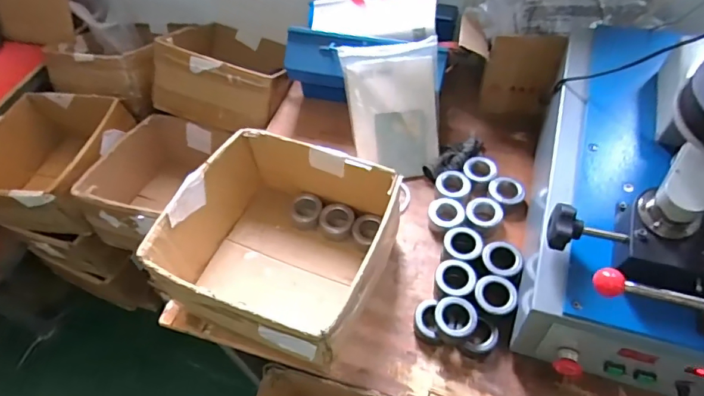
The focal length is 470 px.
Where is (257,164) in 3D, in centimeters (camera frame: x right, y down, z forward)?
(-18.8, -6.6, 92.7)

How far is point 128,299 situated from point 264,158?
2.211 ft

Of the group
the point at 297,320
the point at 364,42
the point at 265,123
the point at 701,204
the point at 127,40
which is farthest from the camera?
the point at 127,40

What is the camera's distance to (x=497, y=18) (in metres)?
0.944

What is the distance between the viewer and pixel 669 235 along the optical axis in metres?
0.583

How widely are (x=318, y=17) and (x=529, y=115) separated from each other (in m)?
0.533

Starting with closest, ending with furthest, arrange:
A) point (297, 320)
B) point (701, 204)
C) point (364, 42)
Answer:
point (701, 204) → point (297, 320) → point (364, 42)

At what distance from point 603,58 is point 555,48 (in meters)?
0.155

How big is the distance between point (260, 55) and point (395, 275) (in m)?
0.837

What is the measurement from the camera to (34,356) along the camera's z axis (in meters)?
1.472

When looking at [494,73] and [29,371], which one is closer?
[494,73]

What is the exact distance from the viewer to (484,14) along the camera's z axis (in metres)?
0.960

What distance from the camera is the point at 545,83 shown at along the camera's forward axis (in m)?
1.012

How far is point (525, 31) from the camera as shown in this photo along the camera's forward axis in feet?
3.124

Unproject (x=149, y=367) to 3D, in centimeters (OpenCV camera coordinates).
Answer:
(-61.4, 51.4, 141.5)

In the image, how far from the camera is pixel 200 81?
1.119 metres

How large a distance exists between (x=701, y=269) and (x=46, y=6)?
1734 mm

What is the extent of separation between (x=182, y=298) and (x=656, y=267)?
0.664 meters

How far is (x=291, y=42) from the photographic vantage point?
1.013 meters

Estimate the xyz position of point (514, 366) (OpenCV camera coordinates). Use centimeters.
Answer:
(26.6, 27.6, 76.3)

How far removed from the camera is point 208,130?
3.896ft

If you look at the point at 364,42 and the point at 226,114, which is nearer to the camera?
the point at 364,42

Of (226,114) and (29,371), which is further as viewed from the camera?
(29,371)
